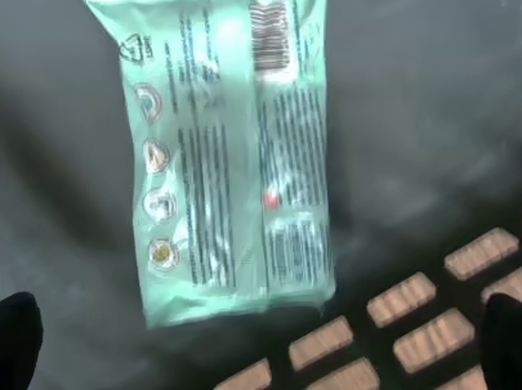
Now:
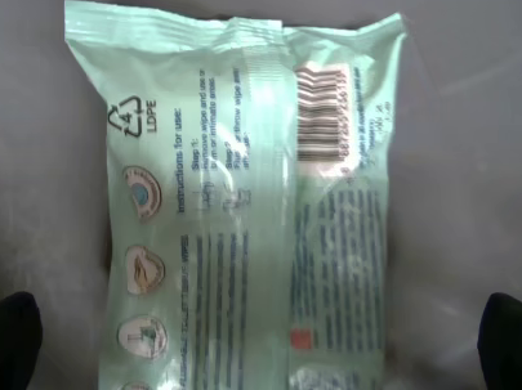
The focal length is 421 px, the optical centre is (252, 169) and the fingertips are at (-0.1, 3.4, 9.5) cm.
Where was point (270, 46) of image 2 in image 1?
out of view
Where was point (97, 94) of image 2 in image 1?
[110, 36]
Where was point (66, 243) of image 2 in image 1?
[102, 147]
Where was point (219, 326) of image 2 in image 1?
[211, 192]
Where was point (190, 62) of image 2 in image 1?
[172, 7]
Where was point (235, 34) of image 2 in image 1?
out of view
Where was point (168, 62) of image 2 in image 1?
[157, 8]
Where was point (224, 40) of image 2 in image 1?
out of view
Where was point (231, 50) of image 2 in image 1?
out of view
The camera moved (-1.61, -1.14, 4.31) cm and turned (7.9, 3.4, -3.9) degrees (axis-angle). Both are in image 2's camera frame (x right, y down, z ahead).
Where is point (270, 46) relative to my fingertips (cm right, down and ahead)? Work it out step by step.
Match in image 1: out of view, so can't triangulate
Estimated depth ≈ 11.1 cm
Right of the camera = (x - centre x) · depth / focal length = (270 - 252) · 11.1 / 421 = 0.5 cm
Down from the camera = (y - centre y) · depth / focal length = (46 - 169) · 11.1 / 421 = -3.2 cm
From the fingertips = (right, down, depth) - fingertips = (0.5, -3.2, 11.1) - (-0.1, 3.4, 9.5) = (0.6, -6.6, 1.6) cm
Between the fingers? no
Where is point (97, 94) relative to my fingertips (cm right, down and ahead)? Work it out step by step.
Match in image 1: (110, 36)
Lens distortion: small
With the camera's turn undone = (110, 36) rotated by (-7.9, -3.4, 3.9) degrees = (94, 86)
Shift in y = 86 - 94 = -8 px, too small to triangulate
Estimated depth ≈ 11.7 cm
Right of the camera = (x - centre x) · depth / focal length = (97 - 252) · 11.7 / 421 = -4.3 cm
Down from the camera = (y - centre y) · depth / focal length = (94 - 169) · 11.7 / 421 = -2.1 cm
From the fingertips = (right, down, depth) - fingertips = (-4.3, -2.1, 11.7) - (-0.1, 3.4, 9.5) = (-4.2, -5.5, 2.2) cm
Between the fingers? no
